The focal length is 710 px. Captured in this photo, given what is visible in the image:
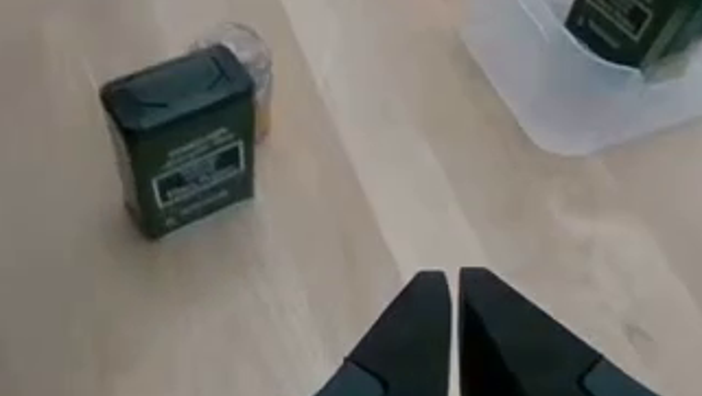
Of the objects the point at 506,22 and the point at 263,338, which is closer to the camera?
the point at 263,338

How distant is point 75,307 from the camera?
1.040ft

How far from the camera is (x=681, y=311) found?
1.154 feet

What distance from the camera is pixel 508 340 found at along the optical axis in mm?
78

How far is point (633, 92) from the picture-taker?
0.38 m

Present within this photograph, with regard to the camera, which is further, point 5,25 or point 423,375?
point 5,25

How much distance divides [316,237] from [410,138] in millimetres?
84

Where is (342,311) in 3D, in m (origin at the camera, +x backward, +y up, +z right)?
(-0.331, -0.052, -0.004)

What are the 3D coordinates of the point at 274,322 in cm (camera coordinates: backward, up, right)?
(-32.4, -5.6, -3.4)

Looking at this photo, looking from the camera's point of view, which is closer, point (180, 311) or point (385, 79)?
point (180, 311)

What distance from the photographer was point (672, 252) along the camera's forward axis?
0.37 meters

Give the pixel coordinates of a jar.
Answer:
[243, 49]

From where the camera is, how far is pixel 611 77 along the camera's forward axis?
1.159 ft

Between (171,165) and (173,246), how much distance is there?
5.4 centimetres

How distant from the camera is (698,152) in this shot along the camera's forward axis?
41.7 centimetres

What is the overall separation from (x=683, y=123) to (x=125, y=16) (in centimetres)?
34.6

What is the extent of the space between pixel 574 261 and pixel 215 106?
0.647 feet

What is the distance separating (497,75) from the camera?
0.42m
